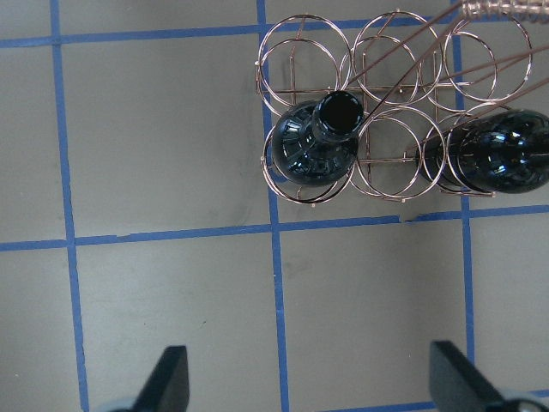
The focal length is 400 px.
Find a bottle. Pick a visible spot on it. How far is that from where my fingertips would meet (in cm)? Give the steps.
Where the fingertips would meet: pixel (306, 352), depth ≈ 16.0 cm
Bottle: pixel (307, 142), depth ≈ 30.0 cm
Ahead = object depth - fingertip depth = 30.0 - 16.0 = 14.0 cm
Right of the fingertips ≈ 1.0 cm
Down from the fingertips ≈ -10.6 cm
Total distance = √(ahead² + right² + down²) = √(14.0² + 1.0² + (-10.6)²) = 17.6 cm
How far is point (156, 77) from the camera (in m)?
0.47
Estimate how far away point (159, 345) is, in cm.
48.1
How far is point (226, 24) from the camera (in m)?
0.47
